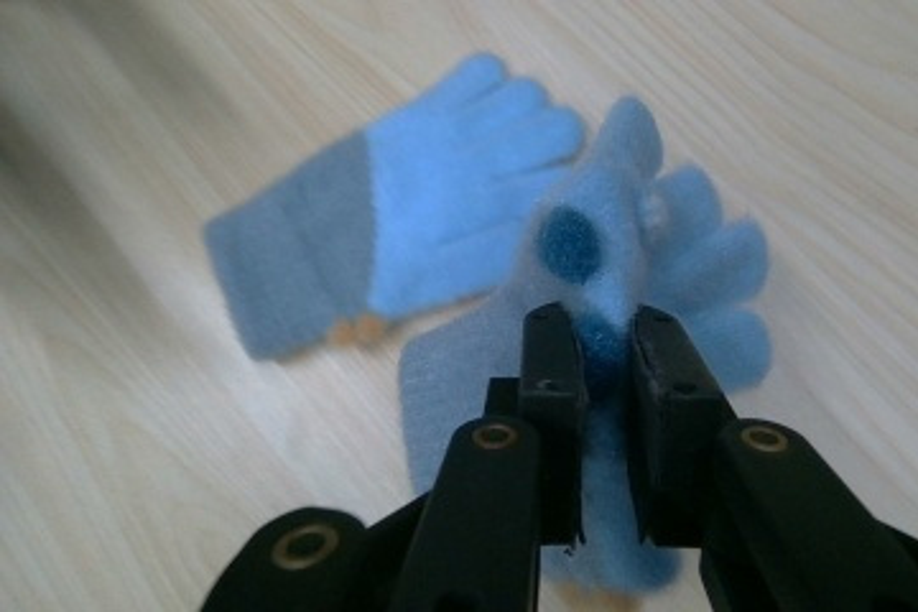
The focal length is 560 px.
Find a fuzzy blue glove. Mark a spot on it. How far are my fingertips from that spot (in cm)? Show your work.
Where the fingertips would meet: at (583, 348), depth: about 11.2 cm
Fuzzy blue glove: at (376, 235), depth: about 18.9 cm
Forward = object depth - fingertip depth = 18.9 - 11.2 = 7.7 cm
Right of the fingertips: about -6.4 cm
Down from the fingertips: about -3.3 cm
Straight-line distance = sqrt(forward^2 + right^2 + down^2) = sqrt(7.7^2 + (-6.4)^2 + (-3.3)^2) = 10.5 cm
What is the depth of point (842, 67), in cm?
20.2
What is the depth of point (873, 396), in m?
0.179
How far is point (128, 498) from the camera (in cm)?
18.8
